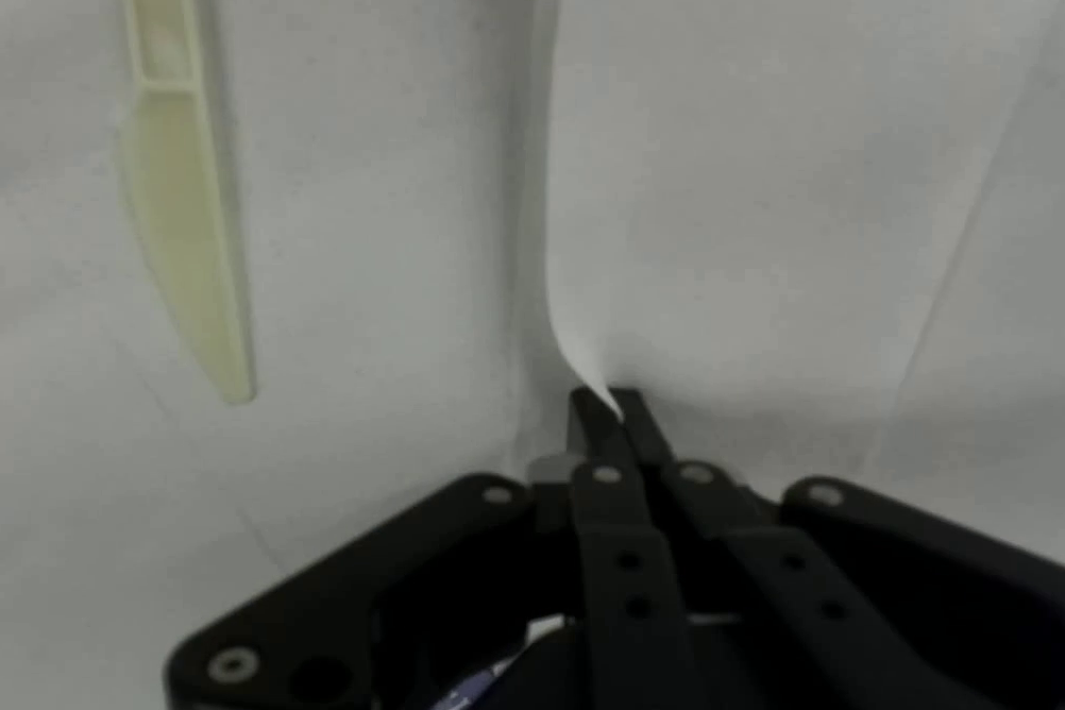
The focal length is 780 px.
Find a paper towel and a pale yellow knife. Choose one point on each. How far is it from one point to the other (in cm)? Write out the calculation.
Paper towel: at (754, 193), depth ≈ 14.5 cm
Pale yellow knife: at (189, 224), depth ≈ 15.1 cm
Gap across the image ≈ 10.7 cm
Depth gap = 15.1 - 14.5 = 0.6 cm
Straight-line distance = sqrt(gap across the image^2 + depth gap^2) = sqrt(10.7^2 + 0.6^2) = 10.7 cm
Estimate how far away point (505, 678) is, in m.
0.087
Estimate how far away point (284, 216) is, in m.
0.150
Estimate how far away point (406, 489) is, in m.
0.188
